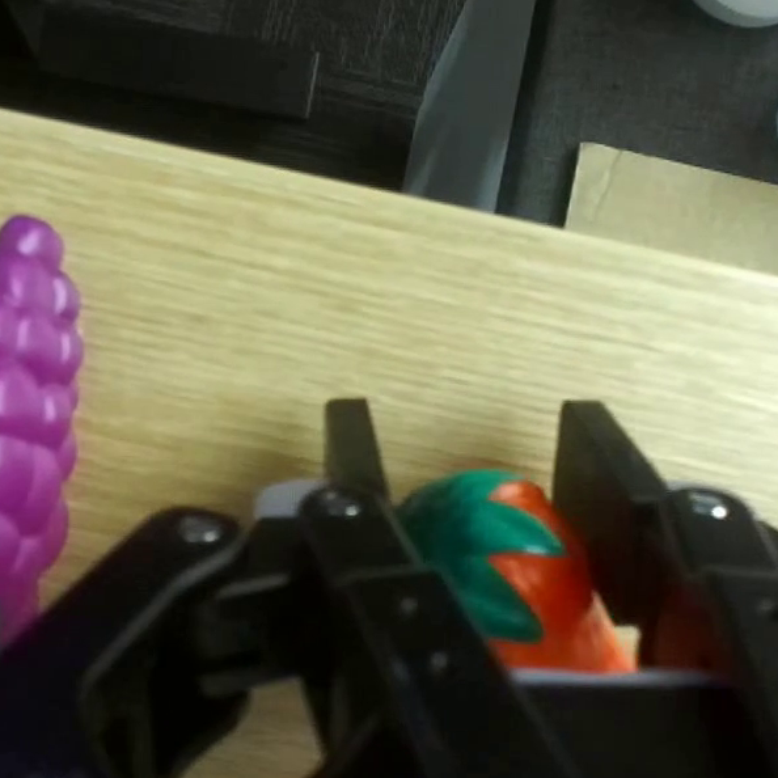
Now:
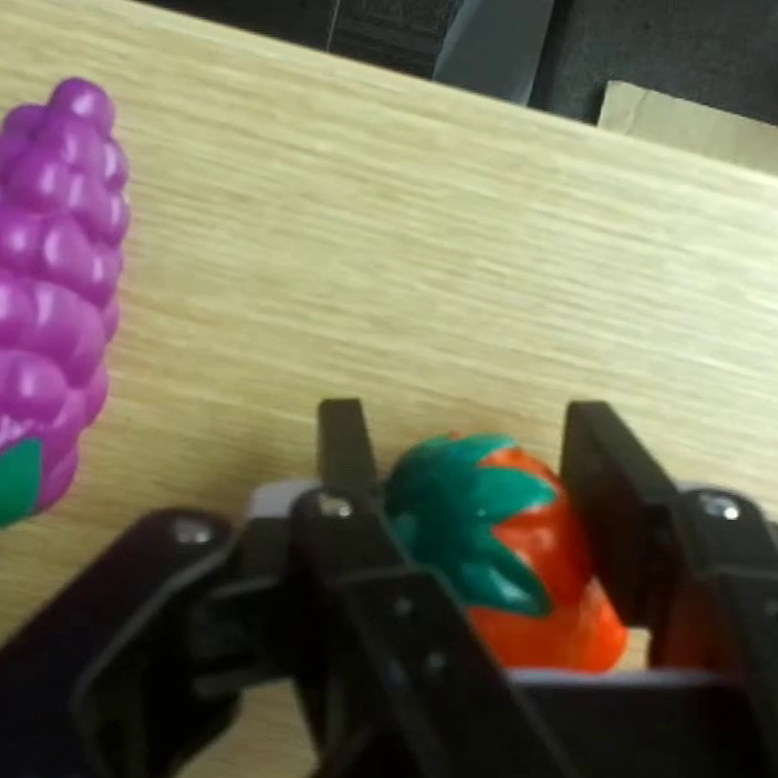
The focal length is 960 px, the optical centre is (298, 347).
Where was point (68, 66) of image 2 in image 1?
[18, 195]
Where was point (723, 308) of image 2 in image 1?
[695, 404]
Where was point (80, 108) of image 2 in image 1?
[26, 246]
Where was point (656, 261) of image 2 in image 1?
[624, 360]
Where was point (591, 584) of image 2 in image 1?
moved
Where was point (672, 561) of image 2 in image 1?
on the gripper
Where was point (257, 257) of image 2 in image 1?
[217, 377]
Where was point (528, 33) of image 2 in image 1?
[500, 95]
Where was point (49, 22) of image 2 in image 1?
out of view
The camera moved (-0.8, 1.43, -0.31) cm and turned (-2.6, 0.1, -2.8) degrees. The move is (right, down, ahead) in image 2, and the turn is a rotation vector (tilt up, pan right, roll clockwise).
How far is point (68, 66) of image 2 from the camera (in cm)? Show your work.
In image 1: (18, 195)
Lens distortion: small
Corrected for the turn = (18, 195) rotated by (2.6, -0.1, 2.8) degrees = (23, 136)
Parallax in y = 136 - 66 = 70 px
Pixels from centre = 136 - 347 = -211 px
Depth = (focal length · move down - pixels from centre · move ahead) / parallax = (960 · 1.43 - (-211) · (-0.31)) / 70 = (1372.8 - 65.41) / 70 = 1307.39 / 70 = 18.7 cm
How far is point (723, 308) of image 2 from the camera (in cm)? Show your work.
In image 1: (695, 404)
Lens distortion: small
Corrected for the turn = (695, 404) rotated by (2.6, -0.1, 2.8) degrees = (690, 380)
Parallax in y = 380 - 308 = 72 px
Pixels from centre = 380 - 347 = 33 px
Depth = (focal length · move down - pixels from centre · move ahead) / parallax = (960 · 1.43 - 33 · (-0.31)) / 72 = (1372.8 - (-10.23)) / 72 = 1383.03 / 72 = 19.2 cm
